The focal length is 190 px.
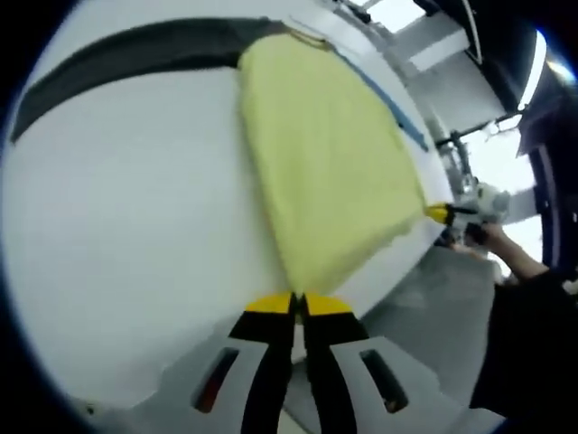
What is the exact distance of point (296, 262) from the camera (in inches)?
5.59

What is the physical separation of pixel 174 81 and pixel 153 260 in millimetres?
151

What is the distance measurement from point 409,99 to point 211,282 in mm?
946

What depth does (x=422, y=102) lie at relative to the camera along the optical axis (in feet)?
11.407

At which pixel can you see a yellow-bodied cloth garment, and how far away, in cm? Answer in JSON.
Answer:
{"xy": [325, 154], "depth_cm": 19.0}

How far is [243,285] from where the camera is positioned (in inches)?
4.71

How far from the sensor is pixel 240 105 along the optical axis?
0.152 m

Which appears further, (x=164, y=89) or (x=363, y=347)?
(x=164, y=89)

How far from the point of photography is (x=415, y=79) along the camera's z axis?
3346 mm

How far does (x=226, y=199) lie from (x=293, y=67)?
0.662ft

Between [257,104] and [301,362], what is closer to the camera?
[301,362]

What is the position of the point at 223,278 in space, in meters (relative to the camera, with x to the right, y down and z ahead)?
(-0.047, 0.043, 0.113)

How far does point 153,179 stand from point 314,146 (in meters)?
0.147

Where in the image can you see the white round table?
[117, 244]

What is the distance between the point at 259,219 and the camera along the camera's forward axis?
0.452ft

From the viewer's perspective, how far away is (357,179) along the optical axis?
0.691ft

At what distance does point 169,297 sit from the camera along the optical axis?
9.0 centimetres

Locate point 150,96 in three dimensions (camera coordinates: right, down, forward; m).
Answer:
(-0.122, -0.097, 0.102)

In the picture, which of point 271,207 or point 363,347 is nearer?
point 363,347
